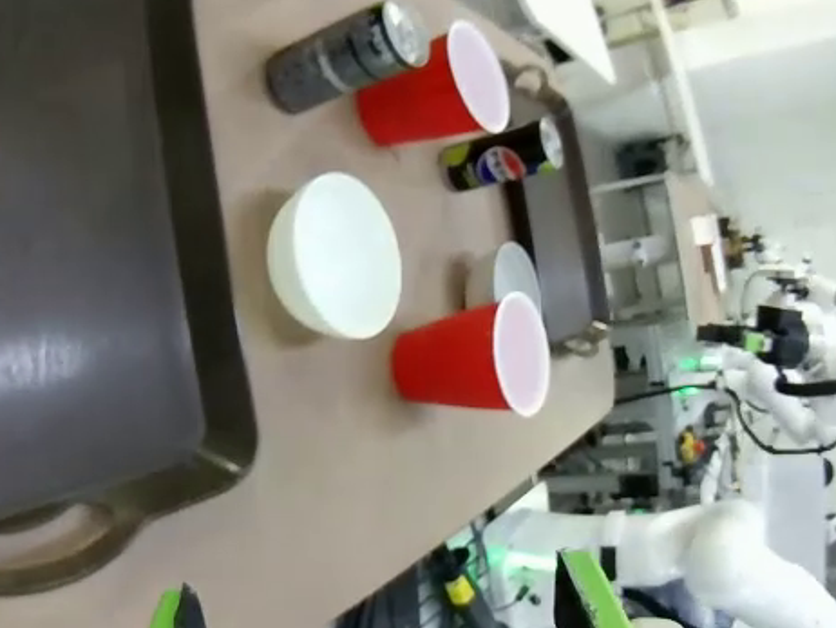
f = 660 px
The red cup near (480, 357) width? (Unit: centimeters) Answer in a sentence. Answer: From the image, the width of the red cup near (480, 357) is estimated at 7 cm.
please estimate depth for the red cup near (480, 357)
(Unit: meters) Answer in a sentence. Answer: Measured from the camera, the red cup near (480, 357) is 0.46 m away.
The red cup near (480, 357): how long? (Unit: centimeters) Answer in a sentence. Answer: At its longest, the red cup near (480, 357) measures roughly 13 cm.
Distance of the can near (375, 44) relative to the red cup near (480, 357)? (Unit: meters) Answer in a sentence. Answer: A straight line from the red cup near (480, 357) to the can near (375, 44) would be 0.23 m long.
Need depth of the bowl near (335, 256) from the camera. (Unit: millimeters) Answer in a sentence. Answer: The bowl near (335, 256) has a depth from the camera of 442 mm.
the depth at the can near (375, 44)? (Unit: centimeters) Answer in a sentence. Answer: The depth of the can near (375, 44) is 40 cm.
